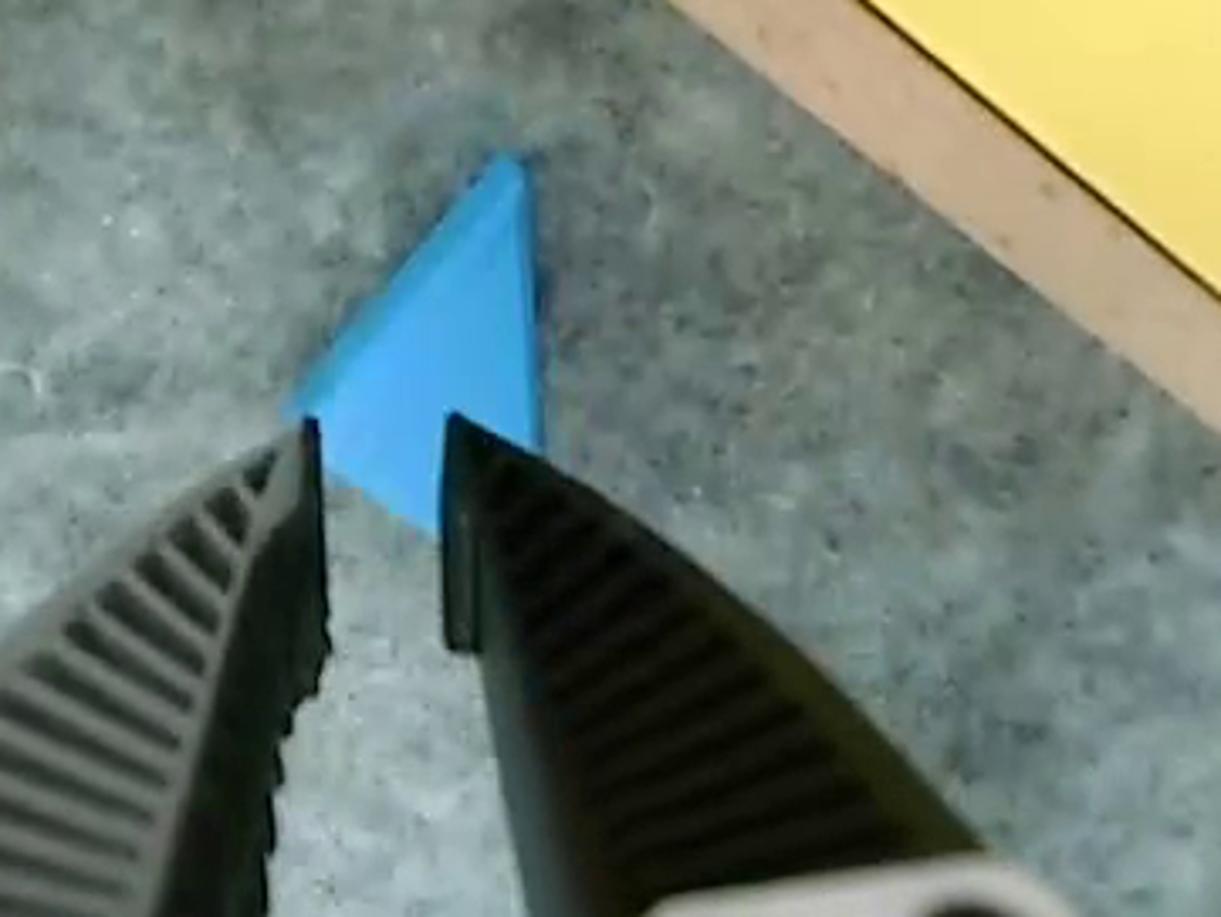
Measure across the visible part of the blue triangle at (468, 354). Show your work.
Real size ≈ 2.0 cm
Endpoints: (390, 285), (539, 417)
Size in the image = √((539 - 390)² + (417 - 285)²) = 199 px
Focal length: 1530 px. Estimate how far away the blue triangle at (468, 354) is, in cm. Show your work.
Depth = focal length · real size / size in the image = 1530 · 2.0 / 199 = 15.4 cm
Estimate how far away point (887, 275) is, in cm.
15.0
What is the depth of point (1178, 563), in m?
0.165
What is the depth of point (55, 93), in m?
0.142
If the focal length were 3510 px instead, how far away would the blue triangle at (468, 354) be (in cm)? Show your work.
Depth = focal length · real size / size in the image = 3510 · 2.0 / 199 = 35.3 cm
